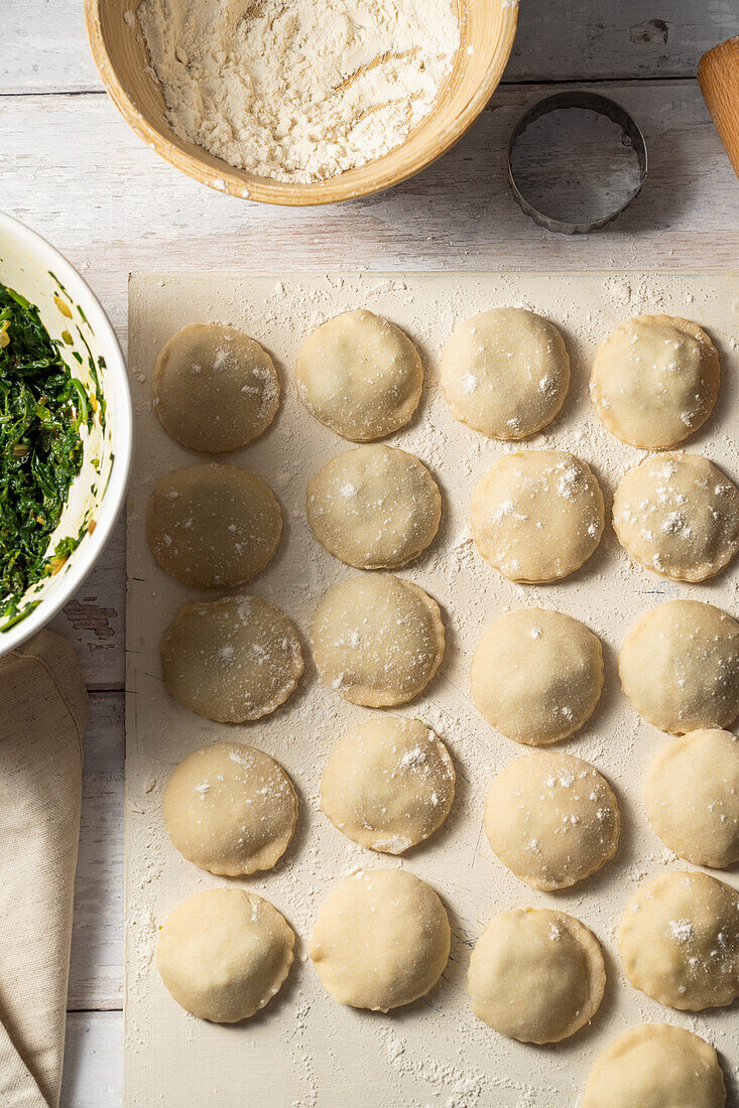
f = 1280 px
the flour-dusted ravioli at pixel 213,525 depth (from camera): 61.8 cm
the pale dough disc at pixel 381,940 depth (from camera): 59.8 cm
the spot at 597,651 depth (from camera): 62.3 cm
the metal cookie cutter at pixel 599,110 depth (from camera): 65.9 cm
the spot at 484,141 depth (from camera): 65.6 cm
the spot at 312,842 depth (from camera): 61.8 cm
